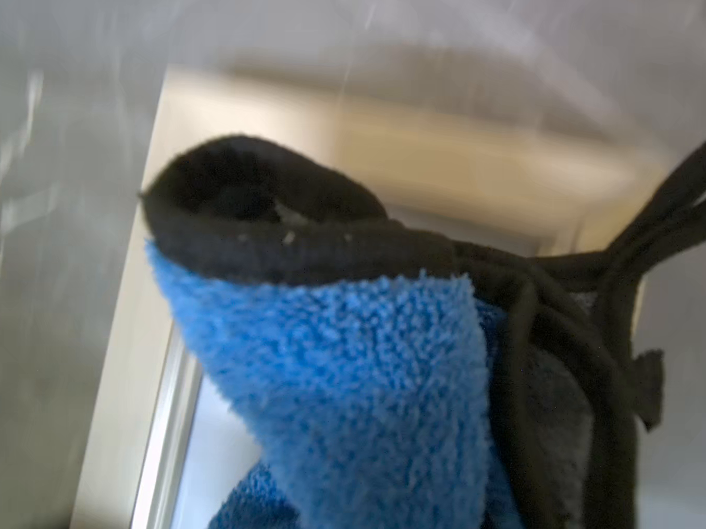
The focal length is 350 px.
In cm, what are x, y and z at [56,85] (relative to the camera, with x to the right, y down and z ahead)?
(-11.8, -6.8, 16.1)

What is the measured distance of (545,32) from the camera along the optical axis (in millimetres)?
102

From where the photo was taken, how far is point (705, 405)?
87 mm

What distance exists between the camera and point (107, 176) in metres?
0.15

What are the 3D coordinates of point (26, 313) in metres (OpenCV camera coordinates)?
(-0.129, 0.018, 0.163)

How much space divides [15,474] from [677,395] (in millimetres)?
241

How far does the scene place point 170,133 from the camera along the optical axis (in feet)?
0.42

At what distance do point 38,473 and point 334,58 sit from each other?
188 millimetres

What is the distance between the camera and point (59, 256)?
0.16 m

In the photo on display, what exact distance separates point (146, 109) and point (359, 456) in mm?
150

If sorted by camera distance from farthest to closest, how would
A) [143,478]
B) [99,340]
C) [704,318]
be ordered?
[99,340] → [143,478] → [704,318]

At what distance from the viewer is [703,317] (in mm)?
88

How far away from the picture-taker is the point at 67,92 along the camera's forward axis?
6.25 inches

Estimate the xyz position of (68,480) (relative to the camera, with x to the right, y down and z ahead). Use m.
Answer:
(-0.108, 0.078, 0.155)

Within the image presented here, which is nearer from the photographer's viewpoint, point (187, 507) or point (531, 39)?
point (531, 39)

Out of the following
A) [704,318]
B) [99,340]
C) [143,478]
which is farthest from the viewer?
[99,340]

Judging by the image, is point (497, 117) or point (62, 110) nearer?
point (497, 117)

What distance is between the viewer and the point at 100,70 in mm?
154

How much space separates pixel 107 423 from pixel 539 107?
178 millimetres

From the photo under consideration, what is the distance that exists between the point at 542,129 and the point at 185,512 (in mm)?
167

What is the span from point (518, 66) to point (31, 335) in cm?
20.7

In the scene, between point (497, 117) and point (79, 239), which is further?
point (79, 239)

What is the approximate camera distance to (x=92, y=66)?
15.5 cm
